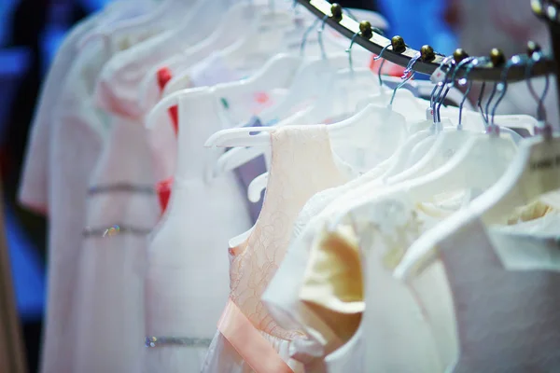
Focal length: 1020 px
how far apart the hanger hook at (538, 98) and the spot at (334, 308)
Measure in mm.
234 mm

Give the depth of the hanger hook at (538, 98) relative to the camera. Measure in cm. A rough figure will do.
82 cm

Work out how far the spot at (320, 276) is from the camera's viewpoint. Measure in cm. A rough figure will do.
81 cm

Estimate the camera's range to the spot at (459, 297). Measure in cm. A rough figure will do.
80 cm

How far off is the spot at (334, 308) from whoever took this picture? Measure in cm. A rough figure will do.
82 cm

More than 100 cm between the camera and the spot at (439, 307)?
Nope

